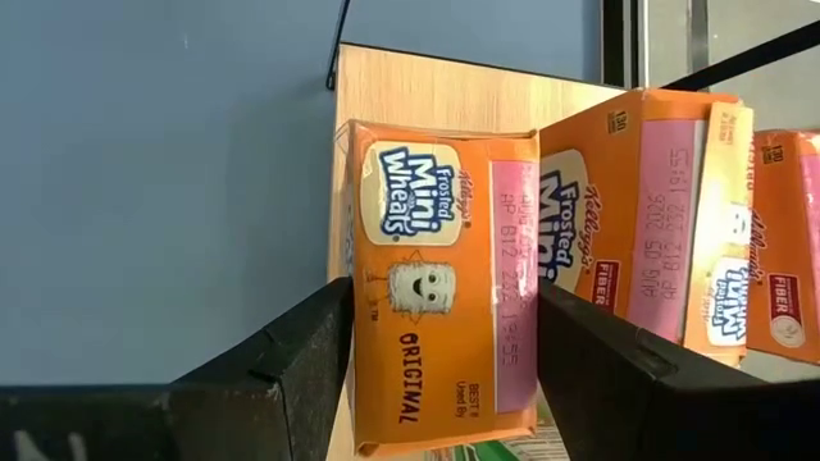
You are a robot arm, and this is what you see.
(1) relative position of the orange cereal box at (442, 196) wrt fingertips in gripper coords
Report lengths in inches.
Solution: 0.1 in to the left, 1.2 in up, 0.4 in back.
